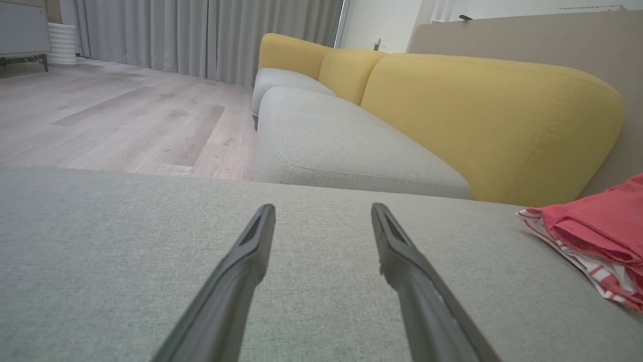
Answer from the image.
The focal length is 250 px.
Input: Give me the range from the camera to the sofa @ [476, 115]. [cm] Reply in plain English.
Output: In this image, the depth of the sofa @ [476, 115] is roughly 72.7 centimeters.
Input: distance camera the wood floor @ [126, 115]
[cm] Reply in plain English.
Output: Seen from the camera, the wood floor @ [126, 115] lies at a depth of 140.9 centimeters.
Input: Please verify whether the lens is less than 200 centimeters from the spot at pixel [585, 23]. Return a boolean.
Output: True
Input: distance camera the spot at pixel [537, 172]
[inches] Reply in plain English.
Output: Relative to the camera, the spot at pixel [537, 172] sits at a depth of 23.7 inches.
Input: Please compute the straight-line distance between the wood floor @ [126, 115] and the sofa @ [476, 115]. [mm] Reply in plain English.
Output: As the crow flies, the wood floor @ [126, 115] to the sofa @ [476, 115] is 1768 millimeters.
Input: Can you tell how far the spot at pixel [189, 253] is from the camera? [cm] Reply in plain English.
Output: Relative to the camera, the spot at pixel [189, 253] sits at a depth of 18.8 centimeters.
